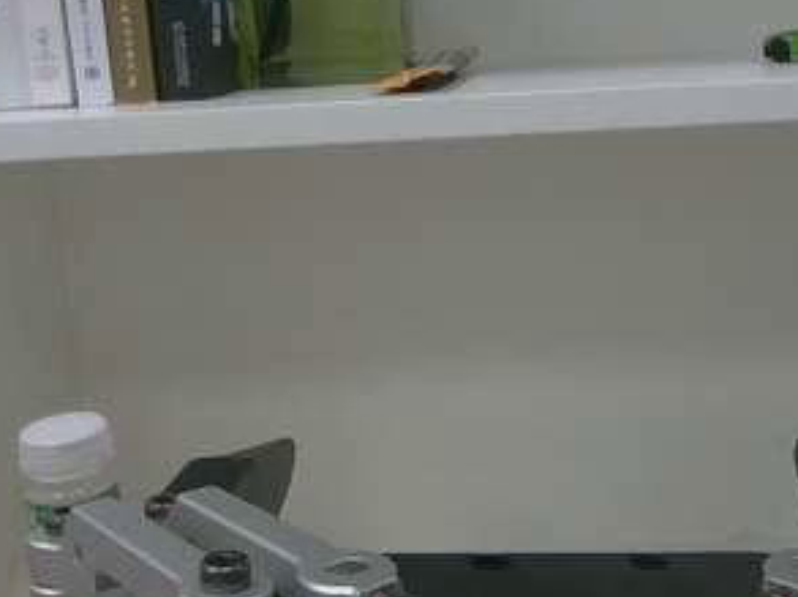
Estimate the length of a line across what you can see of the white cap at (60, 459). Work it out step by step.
Physical span ≈ 4.0 cm
Edge pixels: (20, 459), (113, 459)
Span in the image = 113 − 20 = 93 px
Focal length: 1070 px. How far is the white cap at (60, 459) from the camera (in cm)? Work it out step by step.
Distance from the camera = focal length × physical span ÷ span in the image = 1070 × 4.0 ÷ 93 = 46.0 cm
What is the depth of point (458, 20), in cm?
69.3
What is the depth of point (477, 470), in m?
0.751
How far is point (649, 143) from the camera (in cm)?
70.3
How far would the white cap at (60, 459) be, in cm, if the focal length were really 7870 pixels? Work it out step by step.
Distance from the camera = focal length × physical span ÷ span in the image = 7870 × 4.0 ÷ 93 = 338.5 cm
